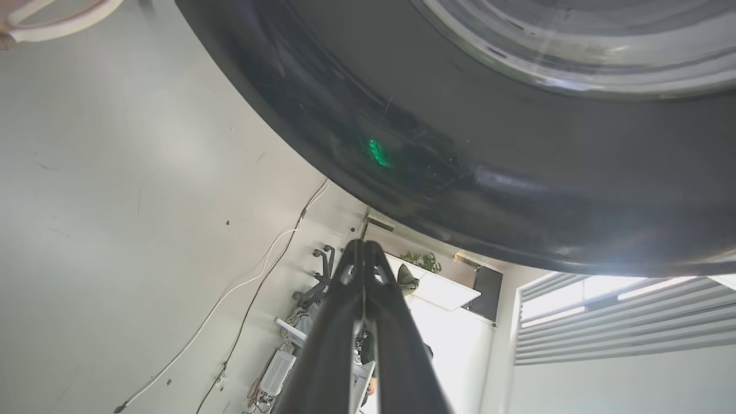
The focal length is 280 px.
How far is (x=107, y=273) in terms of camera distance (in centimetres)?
48.1

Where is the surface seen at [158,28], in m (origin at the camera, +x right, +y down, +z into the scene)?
(-0.298, -0.272, 0.381)

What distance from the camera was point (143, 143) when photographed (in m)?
0.442

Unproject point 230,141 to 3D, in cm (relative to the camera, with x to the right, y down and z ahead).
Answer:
(-33.5, -19.0, 67.3)

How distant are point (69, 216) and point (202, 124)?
0.275 meters

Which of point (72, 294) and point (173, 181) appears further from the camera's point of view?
point (173, 181)

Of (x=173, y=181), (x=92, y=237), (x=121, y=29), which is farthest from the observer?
(x=173, y=181)

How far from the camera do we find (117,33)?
0.330m

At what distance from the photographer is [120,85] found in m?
0.365

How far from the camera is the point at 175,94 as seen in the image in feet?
1.515

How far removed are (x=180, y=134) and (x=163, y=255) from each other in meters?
0.279

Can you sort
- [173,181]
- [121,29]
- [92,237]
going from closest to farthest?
[121,29] < [92,237] < [173,181]

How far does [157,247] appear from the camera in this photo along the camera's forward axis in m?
0.579

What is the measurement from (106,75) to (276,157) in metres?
0.642

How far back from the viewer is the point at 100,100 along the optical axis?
0.348m

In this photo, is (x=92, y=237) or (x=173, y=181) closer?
(x=92, y=237)

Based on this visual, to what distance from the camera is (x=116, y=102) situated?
369 mm

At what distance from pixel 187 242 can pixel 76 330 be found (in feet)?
0.863

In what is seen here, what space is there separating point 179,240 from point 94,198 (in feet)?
0.856

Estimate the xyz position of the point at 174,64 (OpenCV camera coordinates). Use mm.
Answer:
(-309, -249, 433)

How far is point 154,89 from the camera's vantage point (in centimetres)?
41.9

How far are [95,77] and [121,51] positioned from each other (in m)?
0.048

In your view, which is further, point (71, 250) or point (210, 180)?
point (210, 180)
